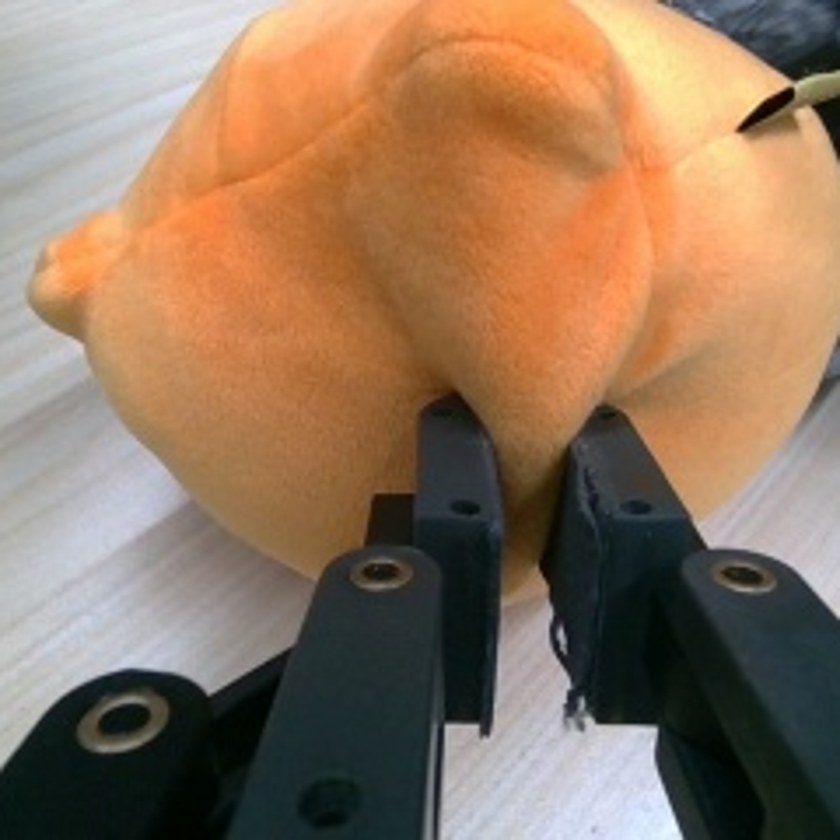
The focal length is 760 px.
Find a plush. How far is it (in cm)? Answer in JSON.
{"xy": [463, 264], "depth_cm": 8.9}
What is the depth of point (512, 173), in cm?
8.6
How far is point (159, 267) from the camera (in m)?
0.109
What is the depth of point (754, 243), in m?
0.105
